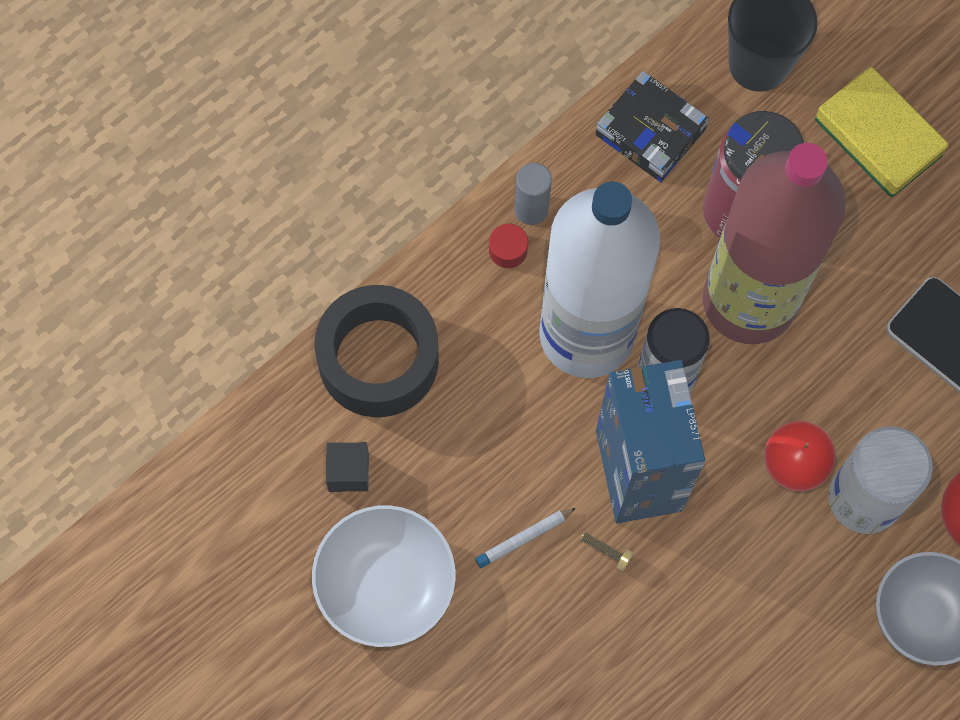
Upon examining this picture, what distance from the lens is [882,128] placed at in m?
1.787

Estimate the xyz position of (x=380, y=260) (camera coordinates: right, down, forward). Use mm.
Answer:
(-134, -134, 2576)

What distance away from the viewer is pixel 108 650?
165.4 centimetres

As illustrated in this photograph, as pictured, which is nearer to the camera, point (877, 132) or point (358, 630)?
point (358, 630)

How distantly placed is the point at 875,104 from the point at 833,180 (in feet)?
1.007

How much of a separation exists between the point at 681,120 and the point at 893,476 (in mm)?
410

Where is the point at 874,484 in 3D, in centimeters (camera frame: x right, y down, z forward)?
(32.7, 10.3, 158.1)

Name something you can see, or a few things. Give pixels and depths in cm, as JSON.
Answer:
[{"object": "cylinder", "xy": [532, 193], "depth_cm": 171.3}, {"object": "box", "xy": [649, 441], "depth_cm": 153.7}]

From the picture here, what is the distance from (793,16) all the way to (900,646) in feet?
1.940

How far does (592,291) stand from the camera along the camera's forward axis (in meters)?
1.523

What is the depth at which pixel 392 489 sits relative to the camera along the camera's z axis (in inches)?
66.98

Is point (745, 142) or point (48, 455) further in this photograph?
point (48, 455)

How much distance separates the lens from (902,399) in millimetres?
1732

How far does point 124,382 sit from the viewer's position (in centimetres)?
251.9

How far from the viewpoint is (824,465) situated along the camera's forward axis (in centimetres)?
166.0

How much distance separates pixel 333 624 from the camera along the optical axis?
5.363ft

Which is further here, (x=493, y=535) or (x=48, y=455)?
(x=48, y=455)

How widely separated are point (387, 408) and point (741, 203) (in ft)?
1.234
